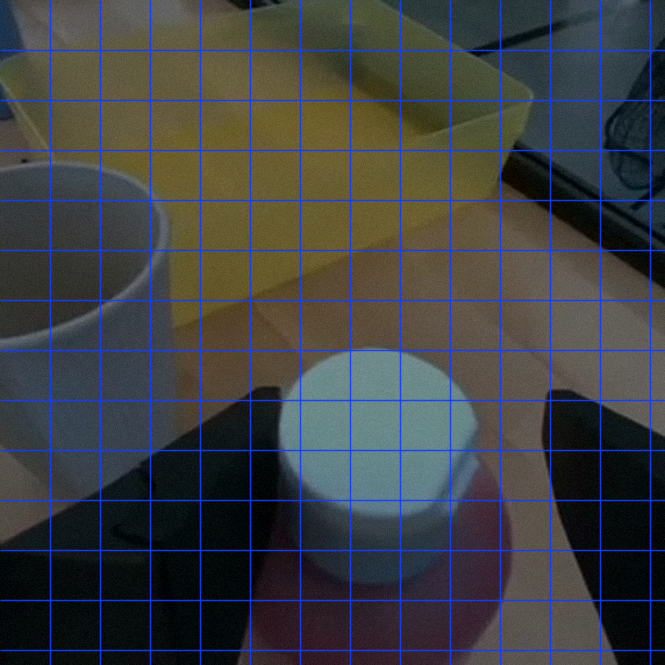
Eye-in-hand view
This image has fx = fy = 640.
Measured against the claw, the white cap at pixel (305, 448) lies left.
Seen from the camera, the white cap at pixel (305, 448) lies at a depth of 8.2 cm.
